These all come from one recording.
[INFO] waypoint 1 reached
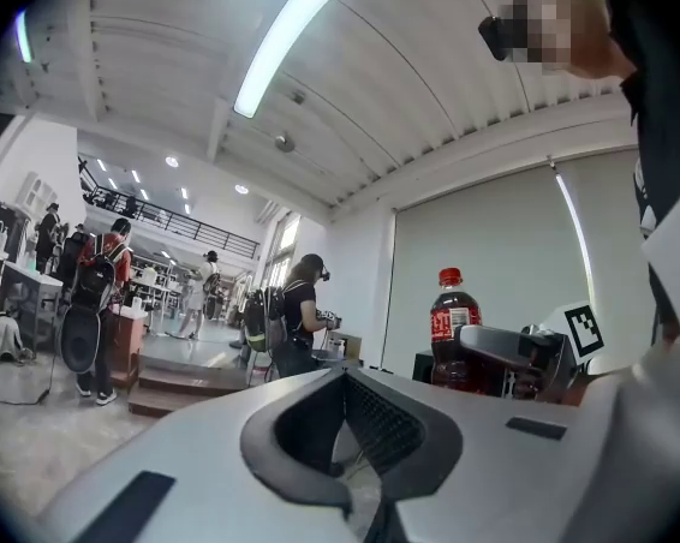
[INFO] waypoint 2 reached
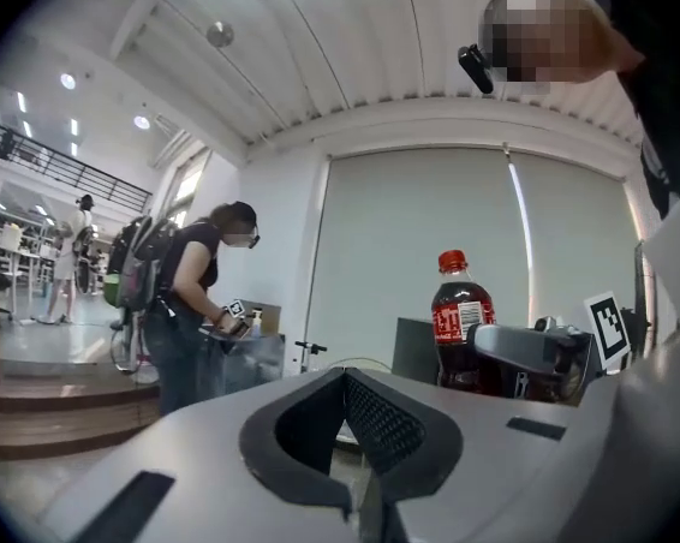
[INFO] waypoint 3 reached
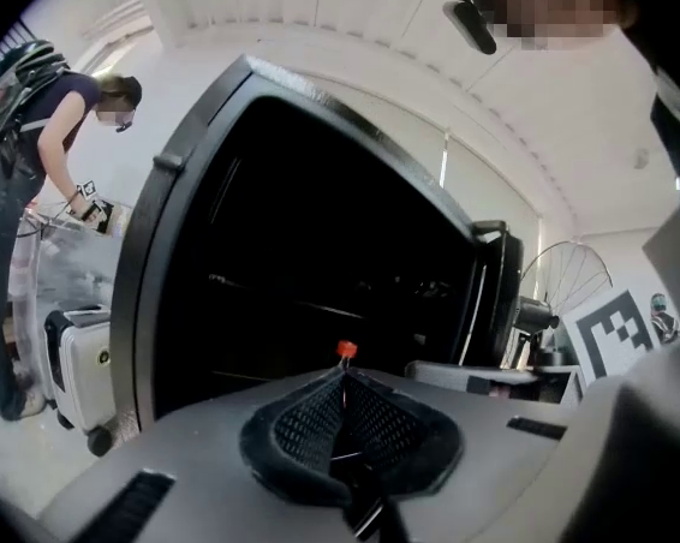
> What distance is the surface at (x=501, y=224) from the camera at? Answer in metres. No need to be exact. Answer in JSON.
{"result_m": 0.2}
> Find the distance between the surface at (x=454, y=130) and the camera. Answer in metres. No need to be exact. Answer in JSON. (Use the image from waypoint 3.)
{"result_m": 1.3}
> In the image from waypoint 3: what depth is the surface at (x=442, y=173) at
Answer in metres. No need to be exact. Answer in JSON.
{"result_m": 1.3}
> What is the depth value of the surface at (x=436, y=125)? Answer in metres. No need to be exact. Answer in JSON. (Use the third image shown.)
{"result_m": 1.3}
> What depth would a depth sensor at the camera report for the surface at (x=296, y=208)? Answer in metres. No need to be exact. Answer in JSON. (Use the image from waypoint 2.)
{"result_m": 1.5}
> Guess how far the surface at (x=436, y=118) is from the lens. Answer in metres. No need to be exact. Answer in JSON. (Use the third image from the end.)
{"result_m": 1.2}
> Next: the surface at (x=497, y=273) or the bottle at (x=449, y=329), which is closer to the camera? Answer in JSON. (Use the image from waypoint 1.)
{"result": "bottle at (x=449, y=329)"}
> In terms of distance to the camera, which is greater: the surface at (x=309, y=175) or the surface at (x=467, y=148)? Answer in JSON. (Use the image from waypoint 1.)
{"result": "surface at (x=309, y=175)"}
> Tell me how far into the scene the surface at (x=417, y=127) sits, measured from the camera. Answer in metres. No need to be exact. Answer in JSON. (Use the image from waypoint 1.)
{"result_m": 1.4}
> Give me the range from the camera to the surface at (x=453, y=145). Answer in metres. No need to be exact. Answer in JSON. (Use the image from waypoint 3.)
{"result_m": 1.3}
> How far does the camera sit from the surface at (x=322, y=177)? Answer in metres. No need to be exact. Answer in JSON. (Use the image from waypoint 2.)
{"result_m": 1.7}
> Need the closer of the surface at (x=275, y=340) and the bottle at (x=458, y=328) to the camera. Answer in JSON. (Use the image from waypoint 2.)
{"result": "bottle at (x=458, y=328)"}
